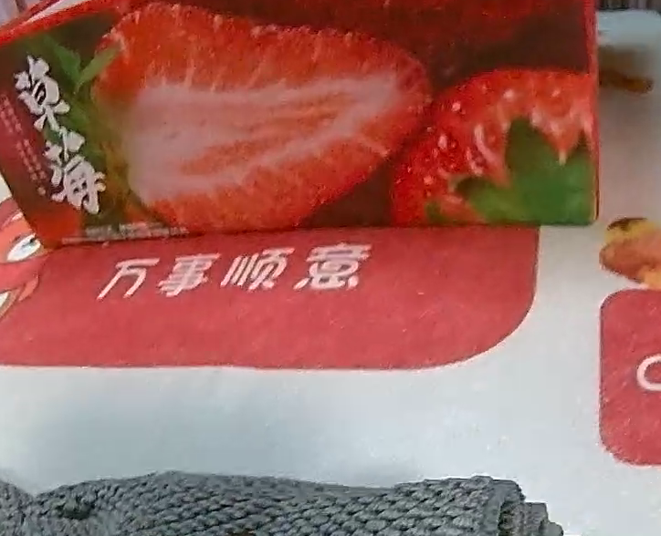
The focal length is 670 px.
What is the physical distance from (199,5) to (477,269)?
0.151m

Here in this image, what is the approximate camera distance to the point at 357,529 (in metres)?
0.125

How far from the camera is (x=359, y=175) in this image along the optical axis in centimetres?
28.4

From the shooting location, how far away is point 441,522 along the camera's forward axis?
4.66 inches

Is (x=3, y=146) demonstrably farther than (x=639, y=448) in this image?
Yes

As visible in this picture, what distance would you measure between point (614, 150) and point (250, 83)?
0.173 meters

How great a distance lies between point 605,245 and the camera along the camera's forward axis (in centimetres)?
25.4

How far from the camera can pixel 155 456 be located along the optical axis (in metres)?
0.228

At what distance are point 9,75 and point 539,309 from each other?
10.50 inches

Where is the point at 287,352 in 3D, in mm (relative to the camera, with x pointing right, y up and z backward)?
(-16, -31, -252)

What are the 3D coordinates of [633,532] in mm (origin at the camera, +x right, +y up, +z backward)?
(80, -68, -158)

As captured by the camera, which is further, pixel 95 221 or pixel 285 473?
pixel 95 221

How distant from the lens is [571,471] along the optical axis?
0.179m

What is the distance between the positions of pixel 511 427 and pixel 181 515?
0.336 feet

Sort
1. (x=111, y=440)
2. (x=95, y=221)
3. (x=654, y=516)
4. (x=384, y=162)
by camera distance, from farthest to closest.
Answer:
(x=95, y=221), (x=384, y=162), (x=111, y=440), (x=654, y=516)

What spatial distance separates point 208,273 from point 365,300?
84mm

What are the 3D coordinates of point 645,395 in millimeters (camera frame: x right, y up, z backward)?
(97, -37, -193)

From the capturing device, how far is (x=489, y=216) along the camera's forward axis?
0.278 m

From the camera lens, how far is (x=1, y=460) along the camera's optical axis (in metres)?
0.249

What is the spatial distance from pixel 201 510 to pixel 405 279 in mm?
144

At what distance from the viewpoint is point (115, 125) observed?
305 millimetres

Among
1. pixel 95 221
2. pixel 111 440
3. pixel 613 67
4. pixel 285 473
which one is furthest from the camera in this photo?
pixel 613 67

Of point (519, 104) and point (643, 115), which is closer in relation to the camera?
point (519, 104)
